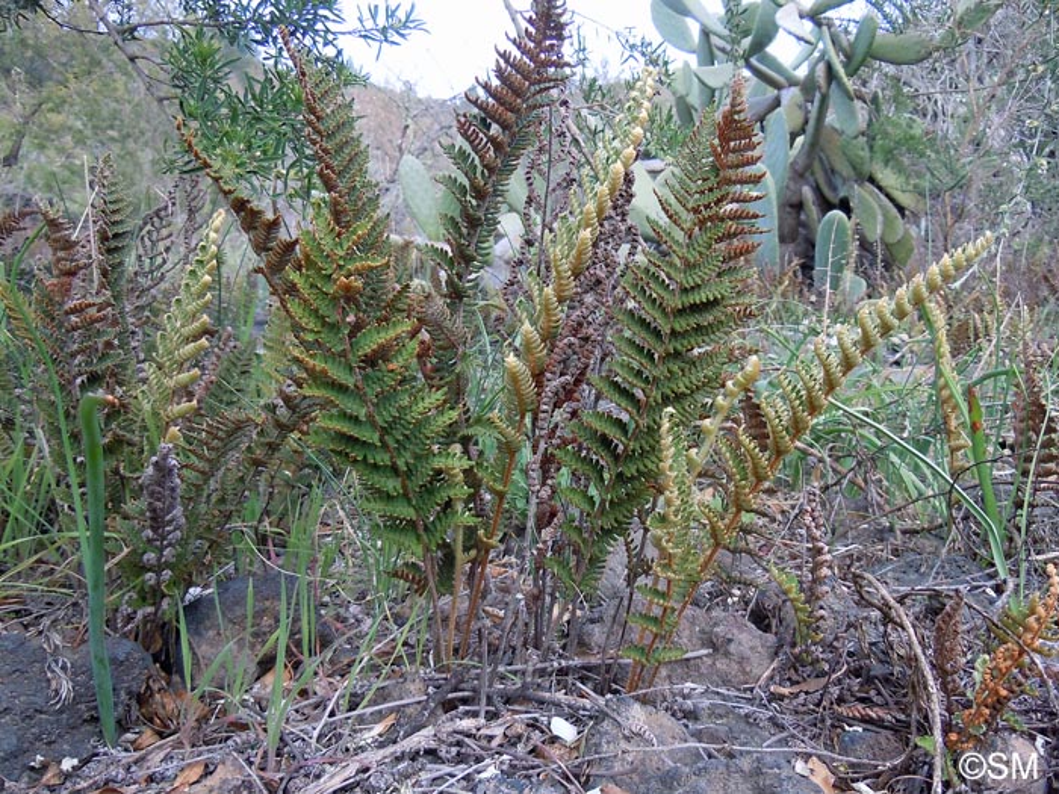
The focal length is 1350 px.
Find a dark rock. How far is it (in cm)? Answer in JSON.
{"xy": [238, 629], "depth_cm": 59.7}
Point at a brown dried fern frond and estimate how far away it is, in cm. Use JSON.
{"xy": [1008, 666], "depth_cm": 51.4}
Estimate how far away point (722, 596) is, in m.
0.666
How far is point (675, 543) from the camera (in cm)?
52.7
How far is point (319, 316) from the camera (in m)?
0.511
